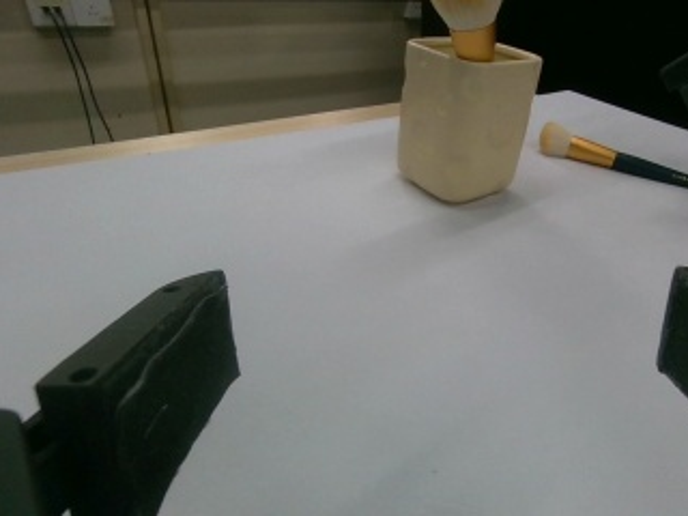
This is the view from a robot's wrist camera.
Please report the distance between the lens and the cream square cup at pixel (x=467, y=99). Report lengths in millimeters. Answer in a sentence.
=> From where the picture was taken, the cream square cup at pixel (x=467, y=99) is about 316 millimeters away.
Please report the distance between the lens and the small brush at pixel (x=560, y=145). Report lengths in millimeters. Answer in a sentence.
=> From where the picture was taken, the small brush at pixel (x=560, y=145) is about 470 millimeters away.
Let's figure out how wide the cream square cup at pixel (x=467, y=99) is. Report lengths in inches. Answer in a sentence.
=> Width-wise, the cream square cup at pixel (x=467, y=99) comes in at 3.8 inches.
